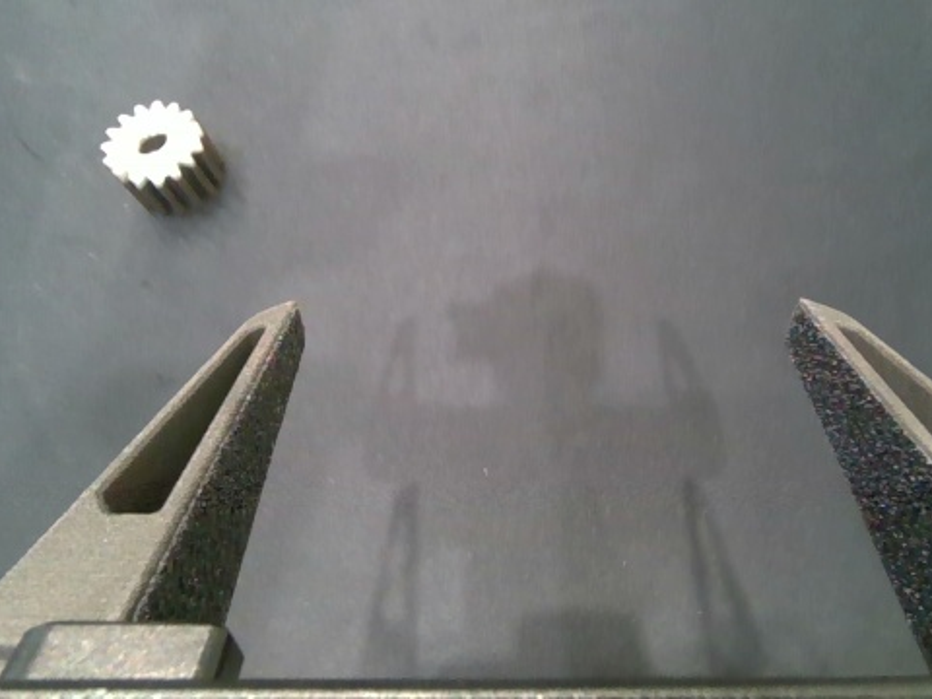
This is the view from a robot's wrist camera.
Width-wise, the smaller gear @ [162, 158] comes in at 3.8 centimetres.
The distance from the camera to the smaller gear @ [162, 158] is 26.1 centimetres.
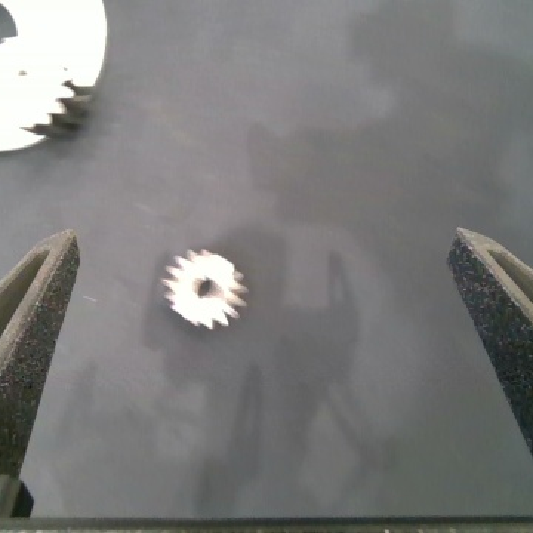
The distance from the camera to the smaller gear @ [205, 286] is 28.3 centimetres.
